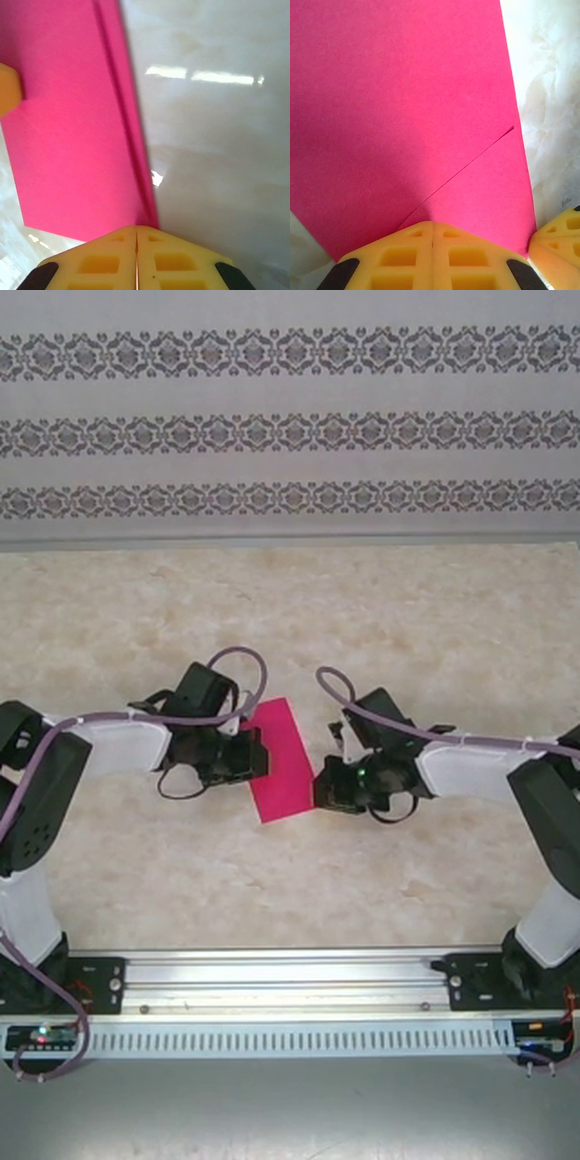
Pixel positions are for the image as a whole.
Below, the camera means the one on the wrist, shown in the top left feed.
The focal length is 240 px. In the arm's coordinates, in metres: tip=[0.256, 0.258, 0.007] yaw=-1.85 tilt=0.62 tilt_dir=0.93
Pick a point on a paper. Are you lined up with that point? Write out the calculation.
Paper: pixel (70, 139)
Where the gripper would land if lowered vertically: (139, 237)
Error right in the picture ≈ -0.034 m
Error up in the picture ≈ 0.036 m
Picture right, in the arm's axes = (cos(yaw), sin(yaw)) = (cos(-1.85), sin(-1.85)) = (-0.276, -0.961)
Picture up, in the arm's axes = (-sin(yaw), cos(yaw)) = (0.961, -0.276)
Move = error right · picture right + error up · picture up = -0.034 · (-0.276, -0.961) + 0.036 · (0.961, -0.276) = (0.044, 0.023) m
Target = tip + move = (0.256, 0.258) + (0.044, 0.023) = (0.300, 0.281) m
Length of the move = √(0.044² + 0.023²) = 0.050 m
Lined up (within 0.02 m)? 0.050 ≥ 0.02, so no
